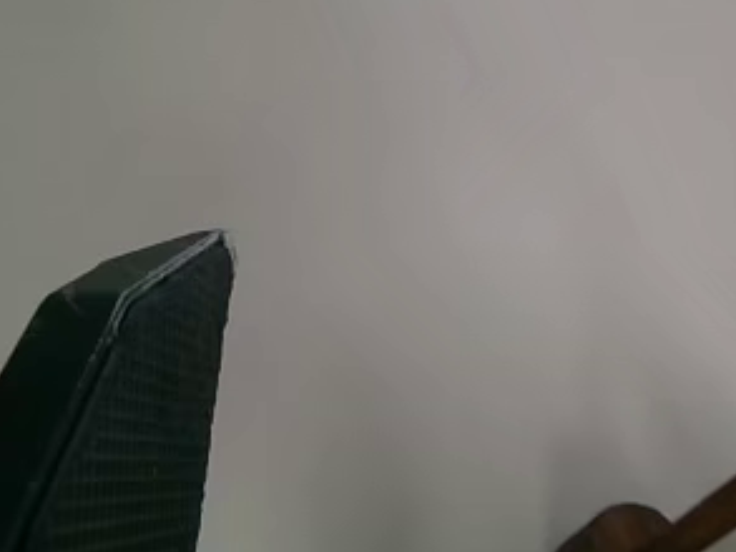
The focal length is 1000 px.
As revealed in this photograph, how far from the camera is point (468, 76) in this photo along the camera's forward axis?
0.930 ft

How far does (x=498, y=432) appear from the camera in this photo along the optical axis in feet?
0.724

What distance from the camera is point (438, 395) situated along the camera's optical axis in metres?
0.221

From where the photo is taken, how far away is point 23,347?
72 mm

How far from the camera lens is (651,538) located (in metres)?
0.192

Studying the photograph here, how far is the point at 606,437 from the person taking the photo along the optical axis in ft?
0.752

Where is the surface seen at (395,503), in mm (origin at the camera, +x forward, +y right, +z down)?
(204, 6, 45)

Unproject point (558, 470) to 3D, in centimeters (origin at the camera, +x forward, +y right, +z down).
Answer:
(22.1, 4.3, 4.3)

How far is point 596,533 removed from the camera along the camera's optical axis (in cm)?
19.5

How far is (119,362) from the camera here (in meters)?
0.073

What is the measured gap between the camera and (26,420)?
6.7 cm

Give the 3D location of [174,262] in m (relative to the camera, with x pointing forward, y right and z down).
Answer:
(0.087, -0.017, -0.001)
